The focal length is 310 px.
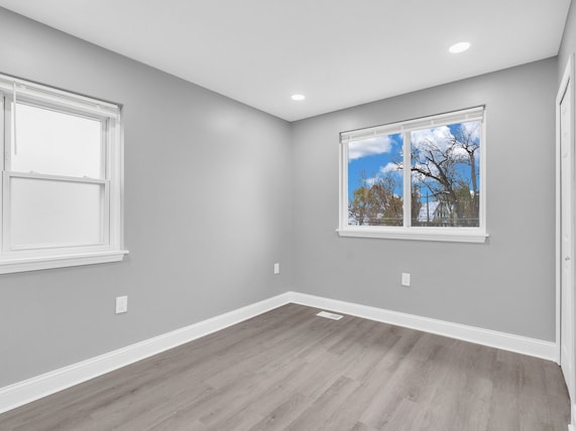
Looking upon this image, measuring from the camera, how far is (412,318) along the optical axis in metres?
3.17

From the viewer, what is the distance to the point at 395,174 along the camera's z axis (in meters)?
3.46

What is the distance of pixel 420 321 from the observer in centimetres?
311

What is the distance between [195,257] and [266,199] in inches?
47.8

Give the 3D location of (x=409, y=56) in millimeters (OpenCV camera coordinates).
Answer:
(986, -1291, 2454)

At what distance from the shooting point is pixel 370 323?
10.9 feet

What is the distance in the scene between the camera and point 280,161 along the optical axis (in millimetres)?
4072

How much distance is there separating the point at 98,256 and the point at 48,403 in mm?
959

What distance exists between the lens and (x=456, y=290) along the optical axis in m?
2.90

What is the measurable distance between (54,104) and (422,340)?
11.7ft

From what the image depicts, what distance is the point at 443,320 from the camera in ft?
9.78

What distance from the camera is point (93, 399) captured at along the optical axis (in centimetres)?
205

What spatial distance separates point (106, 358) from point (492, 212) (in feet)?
11.3

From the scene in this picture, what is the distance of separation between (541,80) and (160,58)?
3.15m

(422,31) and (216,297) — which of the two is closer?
(422,31)

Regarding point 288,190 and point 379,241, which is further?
point 288,190

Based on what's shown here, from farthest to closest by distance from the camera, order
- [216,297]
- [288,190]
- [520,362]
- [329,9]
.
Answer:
[288,190]
[216,297]
[520,362]
[329,9]

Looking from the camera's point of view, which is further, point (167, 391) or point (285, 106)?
point (285, 106)

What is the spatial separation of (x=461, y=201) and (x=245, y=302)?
8.37ft

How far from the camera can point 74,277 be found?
2.25 metres

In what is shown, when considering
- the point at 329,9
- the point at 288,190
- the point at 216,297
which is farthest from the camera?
the point at 288,190

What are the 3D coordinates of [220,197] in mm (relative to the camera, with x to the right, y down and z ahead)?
(-716, -189, 3296)

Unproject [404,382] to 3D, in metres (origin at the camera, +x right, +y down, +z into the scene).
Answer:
(0.84, 1.20, 2.17)
